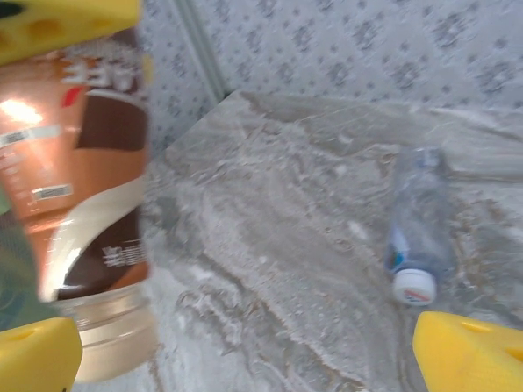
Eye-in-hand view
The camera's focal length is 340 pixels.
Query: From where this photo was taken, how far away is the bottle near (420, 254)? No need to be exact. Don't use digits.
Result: thirteen inches
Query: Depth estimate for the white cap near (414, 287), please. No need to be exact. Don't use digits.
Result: eleven inches
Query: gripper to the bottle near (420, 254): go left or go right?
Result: right
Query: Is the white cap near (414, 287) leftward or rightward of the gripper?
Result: right
